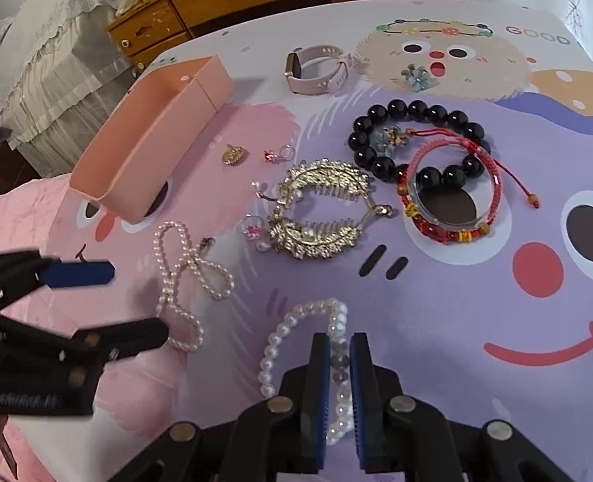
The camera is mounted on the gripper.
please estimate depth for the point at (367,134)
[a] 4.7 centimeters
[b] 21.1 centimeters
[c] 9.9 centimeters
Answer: [b] 21.1 centimeters
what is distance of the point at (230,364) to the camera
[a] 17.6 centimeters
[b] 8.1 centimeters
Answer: [a] 17.6 centimeters
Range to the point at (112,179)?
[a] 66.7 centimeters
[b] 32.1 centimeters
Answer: [b] 32.1 centimeters
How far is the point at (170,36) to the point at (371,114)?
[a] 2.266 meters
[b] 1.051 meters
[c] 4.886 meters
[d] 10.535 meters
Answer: [b] 1.051 meters
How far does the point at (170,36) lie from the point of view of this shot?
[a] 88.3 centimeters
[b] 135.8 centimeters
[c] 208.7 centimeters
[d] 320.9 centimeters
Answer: [a] 88.3 centimeters
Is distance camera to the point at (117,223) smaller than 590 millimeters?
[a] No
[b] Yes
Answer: [b] Yes
